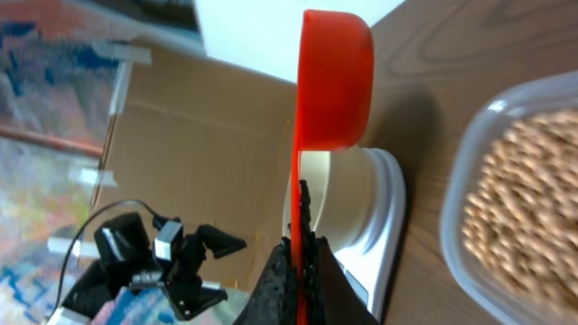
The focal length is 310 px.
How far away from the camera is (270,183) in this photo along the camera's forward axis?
3.882 feet

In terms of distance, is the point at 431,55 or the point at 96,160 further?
the point at 96,160

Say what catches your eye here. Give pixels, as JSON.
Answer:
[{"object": "scoop", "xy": [334, 73]}]

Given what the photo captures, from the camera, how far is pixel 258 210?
3.888ft

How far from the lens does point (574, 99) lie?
0.452 feet

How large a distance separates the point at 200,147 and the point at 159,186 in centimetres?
20.3

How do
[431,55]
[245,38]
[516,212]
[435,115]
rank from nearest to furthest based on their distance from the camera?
1. [516,212]
2. [435,115]
3. [431,55]
4. [245,38]

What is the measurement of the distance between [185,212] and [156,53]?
580mm

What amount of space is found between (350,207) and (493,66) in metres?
0.187

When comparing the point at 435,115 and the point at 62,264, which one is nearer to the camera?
the point at 435,115

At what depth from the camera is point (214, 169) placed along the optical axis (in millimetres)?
1146

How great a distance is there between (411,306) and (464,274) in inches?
6.36

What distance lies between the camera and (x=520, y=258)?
0.149m

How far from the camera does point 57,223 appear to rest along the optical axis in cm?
107.8

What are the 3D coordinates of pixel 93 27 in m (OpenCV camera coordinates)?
(-0.672, -0.465, 1.049)

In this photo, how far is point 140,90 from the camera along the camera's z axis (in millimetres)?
1093

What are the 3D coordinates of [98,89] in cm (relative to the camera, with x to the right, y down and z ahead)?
(-66.7, -25.4, 107.3)

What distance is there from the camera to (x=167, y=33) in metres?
1.089
